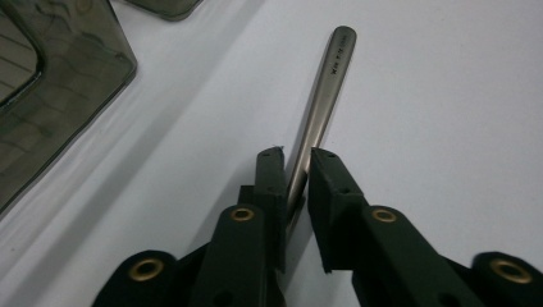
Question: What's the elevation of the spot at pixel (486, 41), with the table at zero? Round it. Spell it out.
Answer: Zero centimetres.

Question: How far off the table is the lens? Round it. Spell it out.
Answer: Eleven centimetres.

